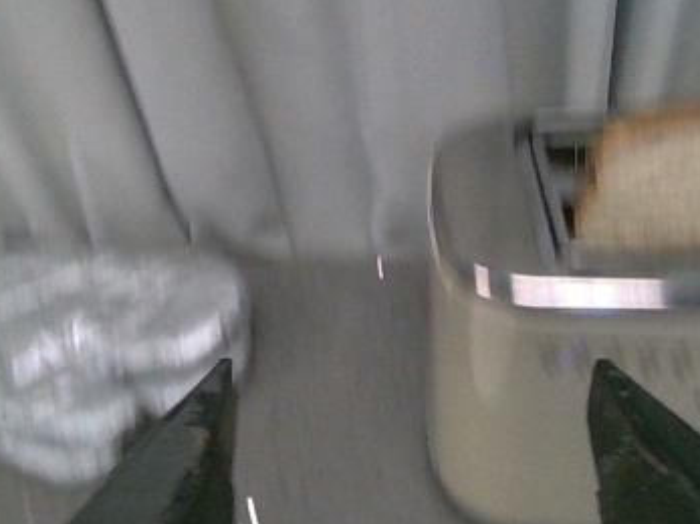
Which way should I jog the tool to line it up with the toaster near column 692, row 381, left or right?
right
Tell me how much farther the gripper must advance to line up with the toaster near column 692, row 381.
0.176 meters
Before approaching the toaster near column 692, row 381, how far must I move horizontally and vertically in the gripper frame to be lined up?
right 0.143 meters, down 0.164 meters
